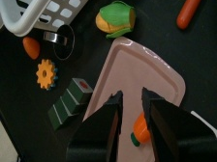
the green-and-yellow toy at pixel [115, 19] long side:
0.077 metres
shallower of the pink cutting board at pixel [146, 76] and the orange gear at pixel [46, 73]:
the pink cutting board
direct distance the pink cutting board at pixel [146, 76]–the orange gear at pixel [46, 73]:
0.267 metres
